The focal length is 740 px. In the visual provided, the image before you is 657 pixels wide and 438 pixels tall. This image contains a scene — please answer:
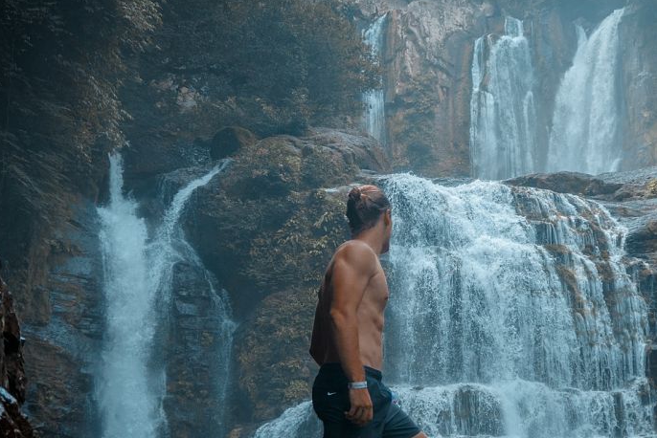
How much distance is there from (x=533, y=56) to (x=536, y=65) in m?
0.45

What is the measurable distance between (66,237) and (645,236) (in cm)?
1231

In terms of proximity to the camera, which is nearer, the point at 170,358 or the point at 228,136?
the point at 170,358

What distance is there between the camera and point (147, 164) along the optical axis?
20804 millimetres

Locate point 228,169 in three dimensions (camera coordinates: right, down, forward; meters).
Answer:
(-2.48, -1.21, 18.83)

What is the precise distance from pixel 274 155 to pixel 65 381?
7404 millimetres

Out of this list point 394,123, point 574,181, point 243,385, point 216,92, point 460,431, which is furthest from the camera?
point 394,123

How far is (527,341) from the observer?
13.9 metres

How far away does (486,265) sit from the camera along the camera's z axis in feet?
49.0

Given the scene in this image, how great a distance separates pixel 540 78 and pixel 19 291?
22902 mm

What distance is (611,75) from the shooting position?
91.2 ft

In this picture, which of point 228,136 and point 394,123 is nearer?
point 228,136

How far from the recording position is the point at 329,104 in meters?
23.6

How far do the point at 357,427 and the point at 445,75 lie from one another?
29398 millimetres

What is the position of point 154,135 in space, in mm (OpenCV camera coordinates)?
(-4864, -2329, 21376)

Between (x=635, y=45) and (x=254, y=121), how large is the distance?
47.6ft

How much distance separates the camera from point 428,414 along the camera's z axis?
41.0 feet

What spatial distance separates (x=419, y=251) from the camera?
52.2 feet

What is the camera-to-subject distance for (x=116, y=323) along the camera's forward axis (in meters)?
16.4

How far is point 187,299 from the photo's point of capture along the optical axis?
17214 mm

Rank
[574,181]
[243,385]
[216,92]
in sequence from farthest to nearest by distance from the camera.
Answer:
[216,92]
[574,181]
[243,385]

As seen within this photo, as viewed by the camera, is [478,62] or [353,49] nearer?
[353,49]

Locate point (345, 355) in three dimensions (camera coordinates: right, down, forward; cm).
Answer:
(7, 59, 320)
